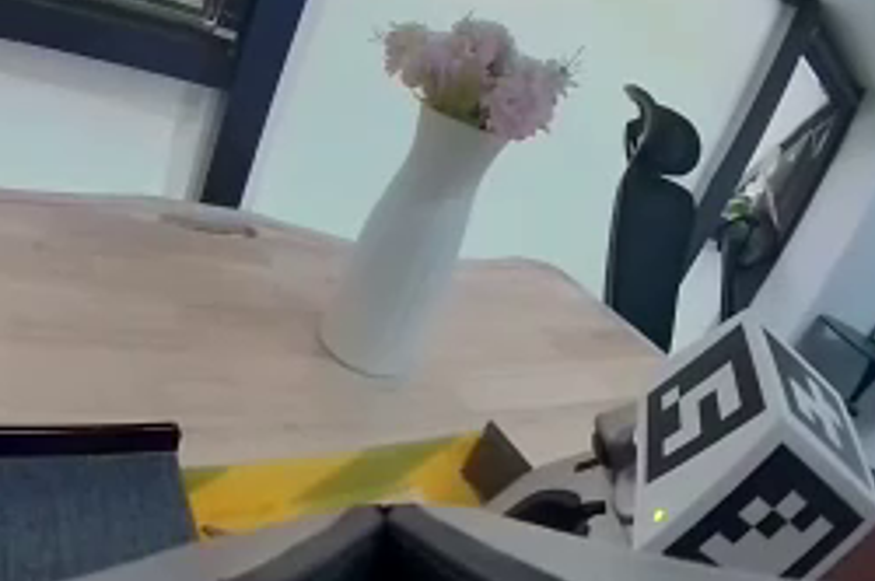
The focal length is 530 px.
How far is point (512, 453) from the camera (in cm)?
36.6
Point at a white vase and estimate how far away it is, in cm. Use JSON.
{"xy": [411, 239], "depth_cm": 43.3}
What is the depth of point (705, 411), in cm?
16.2
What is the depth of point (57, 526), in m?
0.18
